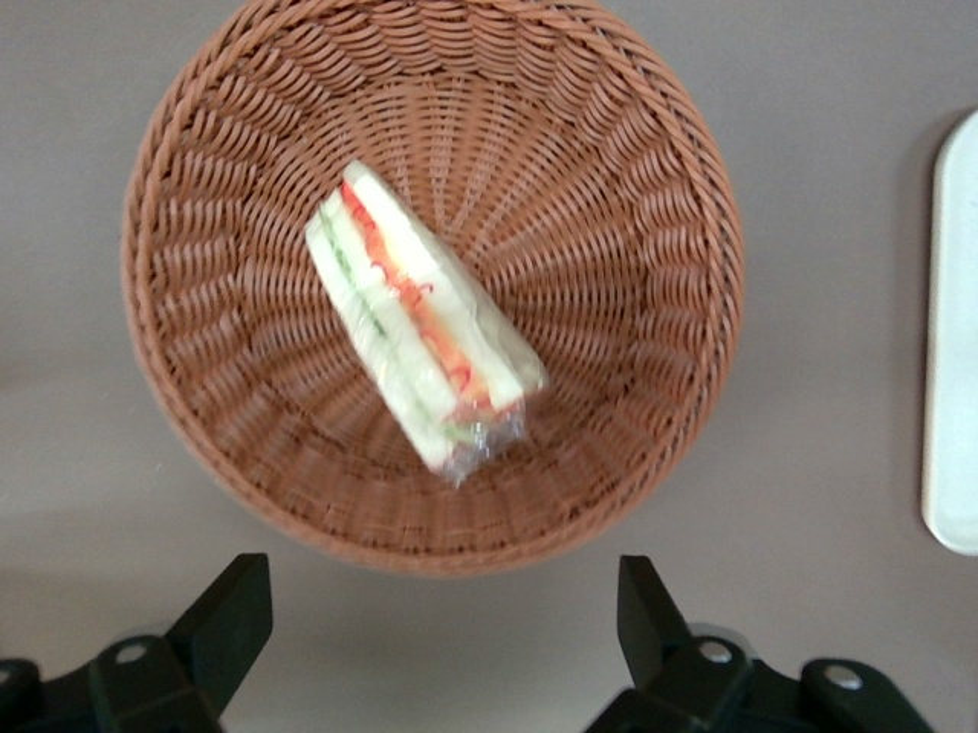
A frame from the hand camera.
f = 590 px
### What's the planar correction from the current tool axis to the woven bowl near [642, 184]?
8.6 centimeters right / 12.3 centimeters up

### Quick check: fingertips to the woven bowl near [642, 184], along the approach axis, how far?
14.7 centimeters

